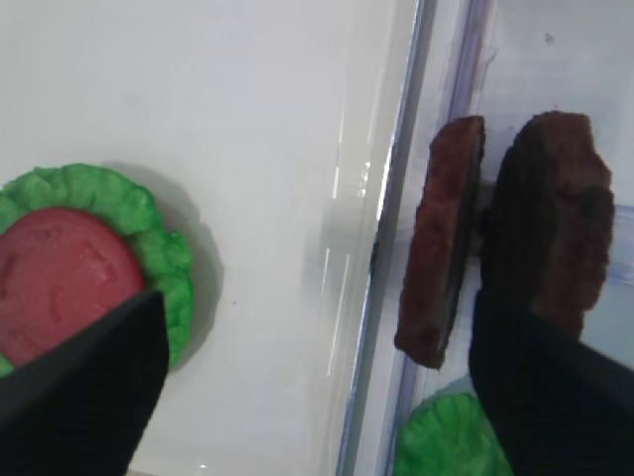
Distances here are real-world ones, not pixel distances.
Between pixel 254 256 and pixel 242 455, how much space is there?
0.10 meters

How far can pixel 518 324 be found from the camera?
0.323 feet

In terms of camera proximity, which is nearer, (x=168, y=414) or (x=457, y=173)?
(x=457, y=173)

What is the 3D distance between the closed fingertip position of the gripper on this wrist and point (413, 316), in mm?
38

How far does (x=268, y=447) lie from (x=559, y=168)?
0.644 ft

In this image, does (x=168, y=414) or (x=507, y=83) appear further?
(x=168, y=414)

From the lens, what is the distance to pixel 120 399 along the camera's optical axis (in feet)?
0.32

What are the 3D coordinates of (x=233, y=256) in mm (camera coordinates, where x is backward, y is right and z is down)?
(-239, -43, 17)

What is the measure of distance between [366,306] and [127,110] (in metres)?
0.15

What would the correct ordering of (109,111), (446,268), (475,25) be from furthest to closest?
(109,111), (475,25), (446,268)

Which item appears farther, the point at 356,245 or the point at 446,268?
the point at 356,245

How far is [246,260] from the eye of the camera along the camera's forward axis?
0.24m

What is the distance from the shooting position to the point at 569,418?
7.9 centimetres

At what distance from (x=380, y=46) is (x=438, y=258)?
120 millimetres

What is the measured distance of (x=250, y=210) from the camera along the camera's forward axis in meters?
0.23

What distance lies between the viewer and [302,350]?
0.792 feet

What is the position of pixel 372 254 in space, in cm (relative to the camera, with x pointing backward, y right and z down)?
(-23.2, 2.6, 1.5)

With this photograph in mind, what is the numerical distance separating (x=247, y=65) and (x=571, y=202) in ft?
0.51

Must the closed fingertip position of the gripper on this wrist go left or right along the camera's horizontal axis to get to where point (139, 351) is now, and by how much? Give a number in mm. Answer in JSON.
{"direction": "left", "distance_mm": 39}

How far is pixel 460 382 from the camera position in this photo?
0.776 feet

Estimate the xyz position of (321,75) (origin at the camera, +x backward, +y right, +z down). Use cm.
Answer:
(-22.4, 0.1, -6.8)

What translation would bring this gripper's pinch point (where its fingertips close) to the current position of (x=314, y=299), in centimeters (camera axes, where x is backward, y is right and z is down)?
(-11.5, -0.2, 1.3)

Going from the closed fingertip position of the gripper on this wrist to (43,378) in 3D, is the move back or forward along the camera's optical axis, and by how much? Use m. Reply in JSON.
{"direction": "back", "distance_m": 0.044}

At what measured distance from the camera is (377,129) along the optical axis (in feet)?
0.73

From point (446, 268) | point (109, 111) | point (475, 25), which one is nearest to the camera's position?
point (446, 268)

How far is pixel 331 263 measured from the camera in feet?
0.77
